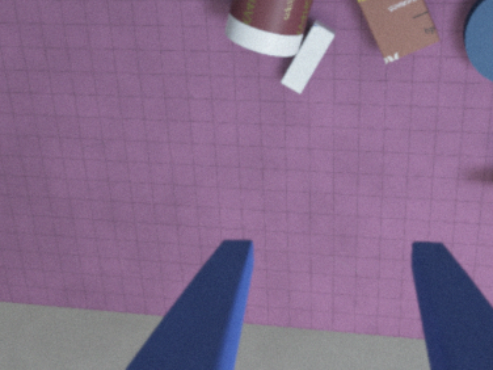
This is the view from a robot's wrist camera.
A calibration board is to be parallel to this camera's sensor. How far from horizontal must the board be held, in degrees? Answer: 30 degrees
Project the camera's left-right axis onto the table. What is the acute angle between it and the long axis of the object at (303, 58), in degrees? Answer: 63 degrees
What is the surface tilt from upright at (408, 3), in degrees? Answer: 90 degrees
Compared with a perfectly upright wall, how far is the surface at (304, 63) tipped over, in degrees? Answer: 90 degrees
